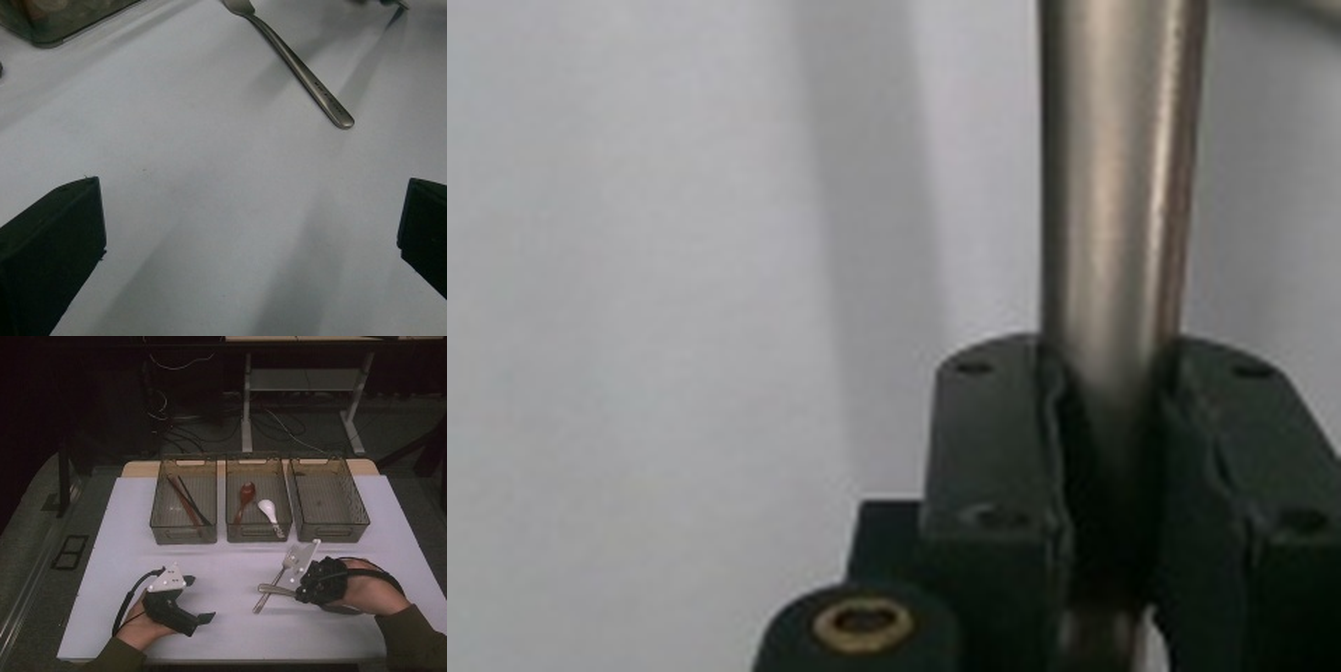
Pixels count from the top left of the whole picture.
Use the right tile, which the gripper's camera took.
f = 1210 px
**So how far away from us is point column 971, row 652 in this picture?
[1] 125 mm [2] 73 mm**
[2]

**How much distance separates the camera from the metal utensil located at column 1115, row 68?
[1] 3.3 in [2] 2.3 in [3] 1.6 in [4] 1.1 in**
[1]

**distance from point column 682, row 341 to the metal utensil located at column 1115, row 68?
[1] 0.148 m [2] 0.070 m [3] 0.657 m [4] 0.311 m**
[2]

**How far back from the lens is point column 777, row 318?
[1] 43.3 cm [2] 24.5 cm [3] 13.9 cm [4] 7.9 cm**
[3]

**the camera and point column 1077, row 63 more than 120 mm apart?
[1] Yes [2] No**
[2]

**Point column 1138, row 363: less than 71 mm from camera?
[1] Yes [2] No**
[2]

